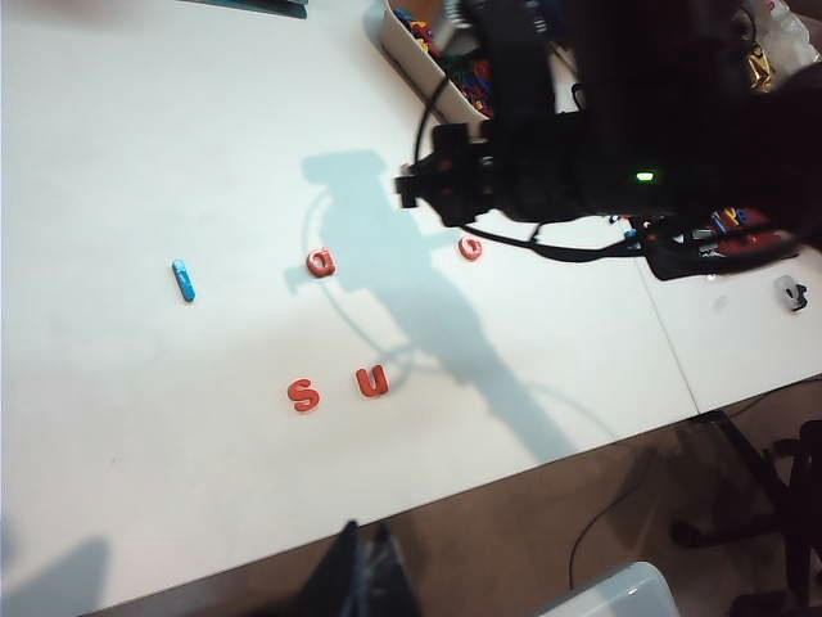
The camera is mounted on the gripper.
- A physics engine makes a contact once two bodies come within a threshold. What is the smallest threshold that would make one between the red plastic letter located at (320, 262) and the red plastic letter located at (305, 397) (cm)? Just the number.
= 9.0
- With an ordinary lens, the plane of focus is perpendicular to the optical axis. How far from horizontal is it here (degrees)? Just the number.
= 36
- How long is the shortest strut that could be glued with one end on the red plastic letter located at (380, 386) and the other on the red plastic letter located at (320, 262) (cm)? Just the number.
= 8.3
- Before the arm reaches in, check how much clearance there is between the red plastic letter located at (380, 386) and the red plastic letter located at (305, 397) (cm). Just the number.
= 3.5
